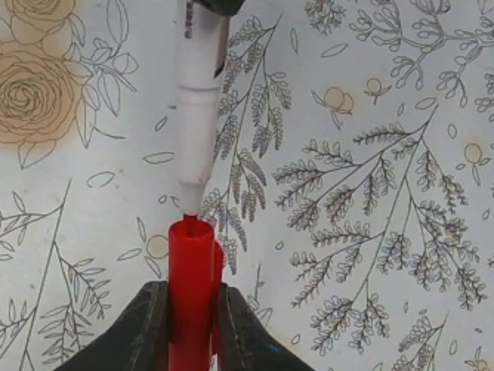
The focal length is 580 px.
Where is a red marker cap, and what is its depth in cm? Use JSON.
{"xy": [195, 277], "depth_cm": 13.5}
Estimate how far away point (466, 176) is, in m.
0.256
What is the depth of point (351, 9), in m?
0.255
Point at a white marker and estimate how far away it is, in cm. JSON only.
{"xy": [201, 30], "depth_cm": 10.2}
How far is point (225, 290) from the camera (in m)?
0.139
